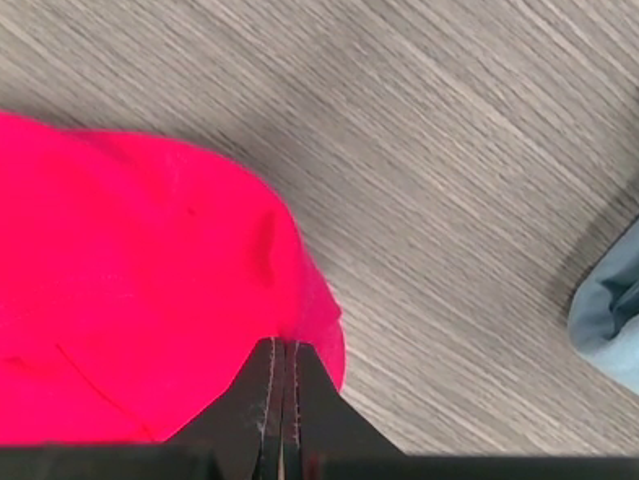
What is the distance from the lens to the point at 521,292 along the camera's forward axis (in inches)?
9.25

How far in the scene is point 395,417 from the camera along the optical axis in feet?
0.77

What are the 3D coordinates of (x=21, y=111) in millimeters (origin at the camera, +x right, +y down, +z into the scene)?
(-92, -39, 195)

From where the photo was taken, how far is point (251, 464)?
75 millimetres

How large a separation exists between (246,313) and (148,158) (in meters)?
0.05

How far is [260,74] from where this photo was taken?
8.10 inches

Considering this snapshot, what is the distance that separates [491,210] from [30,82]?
0.516 feet

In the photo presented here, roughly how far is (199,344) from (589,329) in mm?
134

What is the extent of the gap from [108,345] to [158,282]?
0.085 ft

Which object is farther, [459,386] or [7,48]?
[459,386]

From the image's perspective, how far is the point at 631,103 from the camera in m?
0.23

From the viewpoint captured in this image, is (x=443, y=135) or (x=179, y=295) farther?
(x=443, y=135)

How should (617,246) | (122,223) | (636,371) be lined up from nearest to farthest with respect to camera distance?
(122,223) < (636,371) < (617,246)

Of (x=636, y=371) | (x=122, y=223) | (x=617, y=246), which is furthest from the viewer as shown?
(x=617, y=246)

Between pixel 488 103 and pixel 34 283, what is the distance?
0.518 feet

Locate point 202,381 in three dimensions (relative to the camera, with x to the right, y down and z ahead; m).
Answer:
(-0.037, 0.045, 0.198)

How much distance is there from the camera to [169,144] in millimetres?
187

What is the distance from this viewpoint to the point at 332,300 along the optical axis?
21.0 centimetres

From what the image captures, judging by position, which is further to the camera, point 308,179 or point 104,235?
point 308,179

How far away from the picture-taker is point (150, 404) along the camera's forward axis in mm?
198

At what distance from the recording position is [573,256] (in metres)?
0.24

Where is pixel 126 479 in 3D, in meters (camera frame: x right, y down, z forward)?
(-0.010, 0.013, 0.033)

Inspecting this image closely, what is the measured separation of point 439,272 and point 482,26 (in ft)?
0.27
